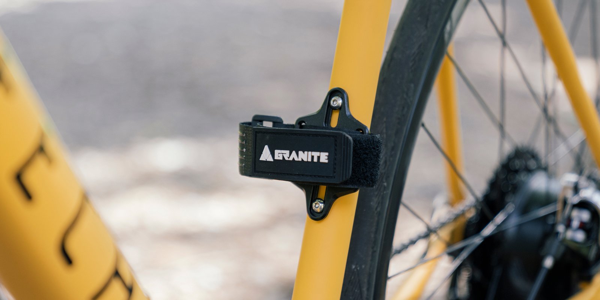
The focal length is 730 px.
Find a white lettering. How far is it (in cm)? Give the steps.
Pixel: (296, 155)
Edge pixels: (262, 154), (329, 158)
Size in pixels = √((329 − 262)² + (158 − 154)²) = 67 px
True size ≈ 3.8 cm
Distance = focal length × true size / size in pixels = 730 × 3.8 / 67 = 41.4 cm
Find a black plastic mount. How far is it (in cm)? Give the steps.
Pixel: (326, 122)
Edge pixels: (319, 219), (337, 87)
Size in pixels = √((337 − 319)² + (219 − 87)²) = 133 px
True size ≈ 7.8 cm
Distance = focal length × true size / size in pixels = 730 × 7.8 / 133 = 42.8 cm
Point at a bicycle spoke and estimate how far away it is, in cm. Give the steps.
Pixel: (473, 238)
Edge pixels: (387, 276), (555, 206)
Size in pixels = √((555 − 387)² + (276 − 206)²) = 182 px
True size ≈ 19.7 cm
Distance = focal length × true size / size in pixels = 730 × 19.7 / 182 = 79.0 cm
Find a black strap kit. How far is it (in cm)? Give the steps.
Pixel: (313, 152)
Edge pixels: (239, 146), (380, 158)
Size in pixels = √((380 − 239)² + (158 − 146)²) = 142 px
True size ≈ 8.1 cm
Distance = focal length × true size / size in pixels = 730 × 8.1 / 142 = 41.6 cm
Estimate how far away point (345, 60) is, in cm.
43.4
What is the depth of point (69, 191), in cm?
36.1
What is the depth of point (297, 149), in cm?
41.4
